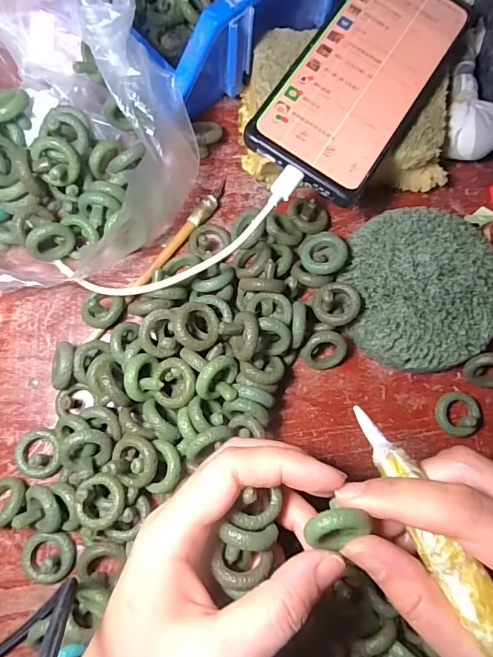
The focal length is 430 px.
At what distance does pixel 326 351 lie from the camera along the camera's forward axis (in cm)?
27.6

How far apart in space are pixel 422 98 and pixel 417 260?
99 mm

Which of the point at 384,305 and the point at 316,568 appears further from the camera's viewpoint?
the point at 384,305

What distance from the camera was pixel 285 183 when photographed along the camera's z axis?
0.791 feet

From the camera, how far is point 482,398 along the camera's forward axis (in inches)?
10.90

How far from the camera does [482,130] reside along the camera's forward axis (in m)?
0.276

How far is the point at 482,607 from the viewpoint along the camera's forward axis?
160 mm

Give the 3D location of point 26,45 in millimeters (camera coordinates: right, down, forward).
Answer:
(-136, -174, 266)

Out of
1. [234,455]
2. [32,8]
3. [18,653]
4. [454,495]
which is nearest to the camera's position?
[454,495]

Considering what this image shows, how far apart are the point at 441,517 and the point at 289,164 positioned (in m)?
0.188

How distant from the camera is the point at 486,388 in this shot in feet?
0.913

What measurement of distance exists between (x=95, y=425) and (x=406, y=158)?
24.5 centimetres

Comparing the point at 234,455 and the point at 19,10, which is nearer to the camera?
the point at 234,455

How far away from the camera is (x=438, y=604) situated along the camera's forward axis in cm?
16.5

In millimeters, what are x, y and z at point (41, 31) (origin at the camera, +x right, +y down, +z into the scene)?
(-127, -185, 269)

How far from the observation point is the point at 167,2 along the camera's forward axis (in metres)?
0.299

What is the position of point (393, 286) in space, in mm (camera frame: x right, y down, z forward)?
(89, -25, 261)

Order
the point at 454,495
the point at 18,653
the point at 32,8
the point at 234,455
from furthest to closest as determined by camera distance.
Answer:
the point at 32,8
the point at 18,653
the point at 234,455
the point at 454,495

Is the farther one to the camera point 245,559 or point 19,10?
point 19,10

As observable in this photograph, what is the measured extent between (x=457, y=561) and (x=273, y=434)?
0.121 metres

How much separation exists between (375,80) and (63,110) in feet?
0.613

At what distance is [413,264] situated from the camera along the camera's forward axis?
0.266 m

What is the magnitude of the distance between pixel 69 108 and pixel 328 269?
18.5cm
